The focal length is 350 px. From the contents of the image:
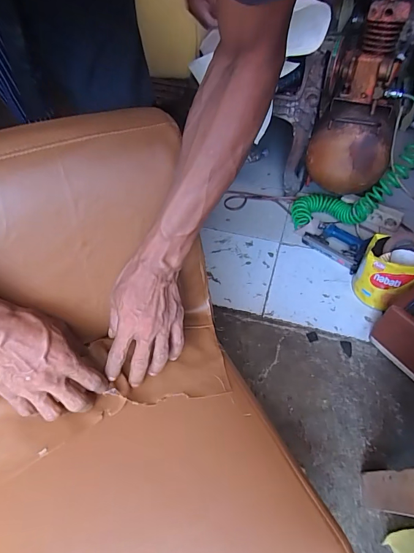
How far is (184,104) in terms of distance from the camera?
100.0 cm

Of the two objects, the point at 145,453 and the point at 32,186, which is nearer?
the point at 32,186

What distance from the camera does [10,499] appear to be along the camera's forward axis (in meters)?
0.381

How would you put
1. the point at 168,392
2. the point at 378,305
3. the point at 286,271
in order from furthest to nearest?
the point at 286,271, the point at 378,305, the point at 168,392

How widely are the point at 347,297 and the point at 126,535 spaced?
0.744m

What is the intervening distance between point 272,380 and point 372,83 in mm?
819

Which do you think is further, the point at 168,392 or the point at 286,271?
the point at 286,271

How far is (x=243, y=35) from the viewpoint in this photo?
0.287 meters

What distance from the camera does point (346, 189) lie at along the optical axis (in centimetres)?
102.0

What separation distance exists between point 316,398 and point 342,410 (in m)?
0.056

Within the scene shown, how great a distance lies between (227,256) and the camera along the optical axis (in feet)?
3.379

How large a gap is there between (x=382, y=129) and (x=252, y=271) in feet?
1.679

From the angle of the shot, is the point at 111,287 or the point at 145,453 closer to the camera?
the point at 145,453

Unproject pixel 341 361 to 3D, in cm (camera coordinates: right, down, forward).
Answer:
(31.4, 19.8, 80.8)

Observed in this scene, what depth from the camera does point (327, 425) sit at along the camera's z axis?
70.4cm

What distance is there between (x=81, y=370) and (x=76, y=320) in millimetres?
84

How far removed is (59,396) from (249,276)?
65.6 cm

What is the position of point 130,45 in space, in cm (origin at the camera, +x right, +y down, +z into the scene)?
(-10.9, -32.7, 48.9)

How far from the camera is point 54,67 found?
46.0 centimetres

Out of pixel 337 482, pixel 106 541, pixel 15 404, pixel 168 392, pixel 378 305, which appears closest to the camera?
pixel 106 541

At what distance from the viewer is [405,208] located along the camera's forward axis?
1.225 m

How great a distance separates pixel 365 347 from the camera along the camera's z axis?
827 mm

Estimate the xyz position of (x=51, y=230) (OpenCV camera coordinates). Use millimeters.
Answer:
(-170, -51, 385)
